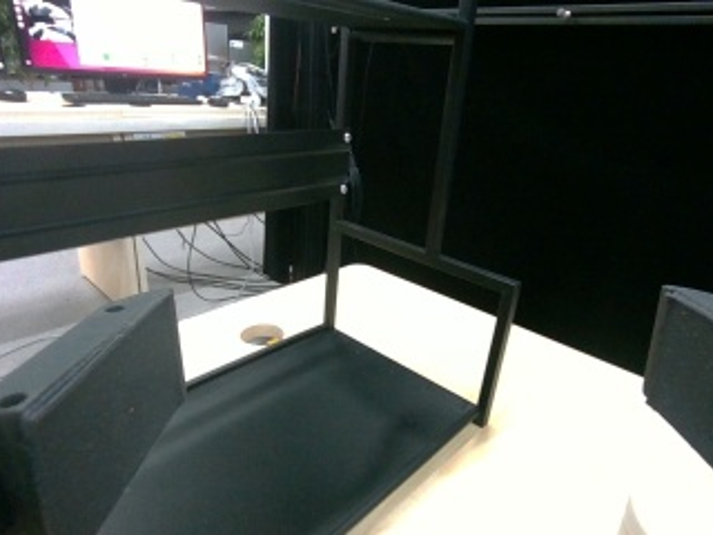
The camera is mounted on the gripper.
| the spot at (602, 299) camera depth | 110.0 cm. |
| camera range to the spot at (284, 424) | 39.0 cm. |
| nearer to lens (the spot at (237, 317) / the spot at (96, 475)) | The spot at (96, 475). |
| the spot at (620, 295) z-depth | 107.0 cm. |
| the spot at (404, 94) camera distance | 131.0 cm. |
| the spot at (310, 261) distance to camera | 160.8 cm. |
